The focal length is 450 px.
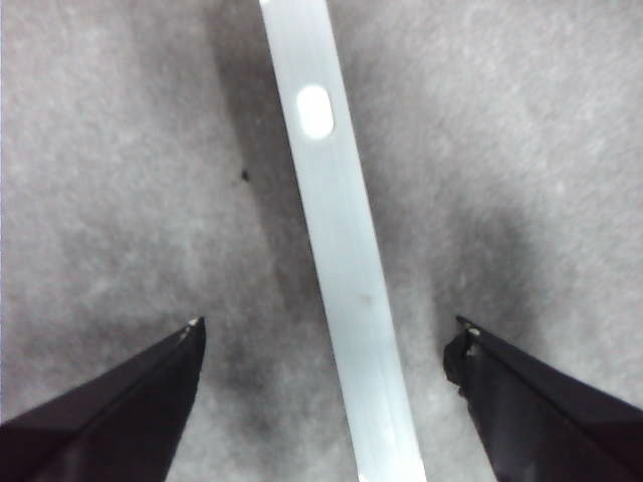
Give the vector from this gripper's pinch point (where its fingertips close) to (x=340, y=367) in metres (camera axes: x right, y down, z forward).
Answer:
(0.003, 0.007, -0.011)

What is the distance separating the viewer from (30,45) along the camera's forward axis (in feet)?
0.498

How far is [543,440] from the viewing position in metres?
0.088

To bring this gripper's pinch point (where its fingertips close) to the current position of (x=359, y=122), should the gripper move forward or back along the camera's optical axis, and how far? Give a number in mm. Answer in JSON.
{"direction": "forward", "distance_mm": 20}

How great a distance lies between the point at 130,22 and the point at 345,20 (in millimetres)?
72

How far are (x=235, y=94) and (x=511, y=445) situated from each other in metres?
0.128

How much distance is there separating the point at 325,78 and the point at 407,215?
0.167ft

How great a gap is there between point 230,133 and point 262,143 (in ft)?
0.036

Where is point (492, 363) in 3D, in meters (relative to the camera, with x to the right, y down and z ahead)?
(0.038, 0.028, 0.106)

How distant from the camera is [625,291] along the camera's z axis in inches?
5.85

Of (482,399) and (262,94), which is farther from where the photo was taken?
(262,94)

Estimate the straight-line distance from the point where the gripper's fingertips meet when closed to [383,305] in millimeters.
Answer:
20

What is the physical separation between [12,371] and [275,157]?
0.343ft

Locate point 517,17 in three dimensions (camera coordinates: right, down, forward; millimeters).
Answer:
(65, -78, 159)

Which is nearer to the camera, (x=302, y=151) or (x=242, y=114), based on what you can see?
(x=302, y=151)

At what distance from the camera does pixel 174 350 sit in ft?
0.358

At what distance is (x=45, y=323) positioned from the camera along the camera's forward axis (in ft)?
0.465

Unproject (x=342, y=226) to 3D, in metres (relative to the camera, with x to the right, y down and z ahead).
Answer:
(0.004, -0.004, 0.124)

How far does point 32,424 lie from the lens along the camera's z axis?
0.250 ft

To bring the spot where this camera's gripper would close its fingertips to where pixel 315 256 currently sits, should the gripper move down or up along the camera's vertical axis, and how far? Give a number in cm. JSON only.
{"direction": "up", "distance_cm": 2.3}

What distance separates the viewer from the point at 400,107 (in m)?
0.153

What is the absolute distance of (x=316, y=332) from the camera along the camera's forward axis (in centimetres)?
14.4

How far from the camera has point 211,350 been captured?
14.2 cm

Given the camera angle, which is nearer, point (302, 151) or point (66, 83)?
point (302, 151)
